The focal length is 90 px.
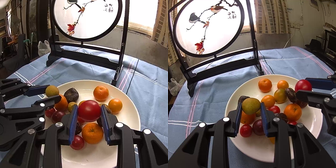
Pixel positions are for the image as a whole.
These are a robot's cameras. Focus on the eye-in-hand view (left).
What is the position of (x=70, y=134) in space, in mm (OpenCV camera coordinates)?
(-12, 43, 73)

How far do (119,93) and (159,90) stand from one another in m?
0.20

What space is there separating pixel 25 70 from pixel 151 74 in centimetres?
63.6

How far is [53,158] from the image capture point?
4.3cm

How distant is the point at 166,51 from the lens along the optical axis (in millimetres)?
623

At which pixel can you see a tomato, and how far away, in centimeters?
[89,110], 11.5 centimeters

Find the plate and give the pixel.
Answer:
(131, 117)

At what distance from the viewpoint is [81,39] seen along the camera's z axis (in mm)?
356

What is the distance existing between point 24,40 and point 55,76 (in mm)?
1628

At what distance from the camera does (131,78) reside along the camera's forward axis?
0.36 meters

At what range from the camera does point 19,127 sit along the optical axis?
0.273 ft

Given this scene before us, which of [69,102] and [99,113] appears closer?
[99,113]

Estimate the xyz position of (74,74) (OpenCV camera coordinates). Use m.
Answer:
(-0.041, -0.039, 0.385)

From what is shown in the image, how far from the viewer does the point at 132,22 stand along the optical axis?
2.336 feet

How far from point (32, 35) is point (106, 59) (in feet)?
5.32

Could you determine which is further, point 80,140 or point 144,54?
point 144,54

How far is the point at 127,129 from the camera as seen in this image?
6.8 cm

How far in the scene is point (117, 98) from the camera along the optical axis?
0.829 ft

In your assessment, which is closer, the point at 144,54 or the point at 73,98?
the point at 73,98
